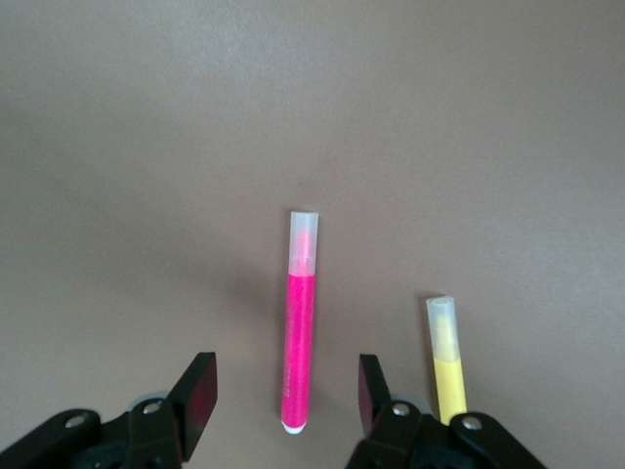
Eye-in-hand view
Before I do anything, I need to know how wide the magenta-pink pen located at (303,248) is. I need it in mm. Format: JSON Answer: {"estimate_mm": 14}
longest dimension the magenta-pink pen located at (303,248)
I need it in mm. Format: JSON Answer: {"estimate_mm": 130}
